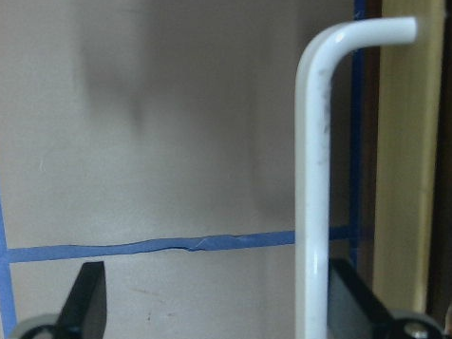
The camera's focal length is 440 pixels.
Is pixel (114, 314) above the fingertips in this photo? No.
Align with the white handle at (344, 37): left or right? Hmm, right.
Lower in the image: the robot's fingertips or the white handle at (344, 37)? In the image, the robot's fingertips appear lower than the white handle at (344, 37).
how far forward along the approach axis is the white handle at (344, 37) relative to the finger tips About 0.011 meters along the axis.
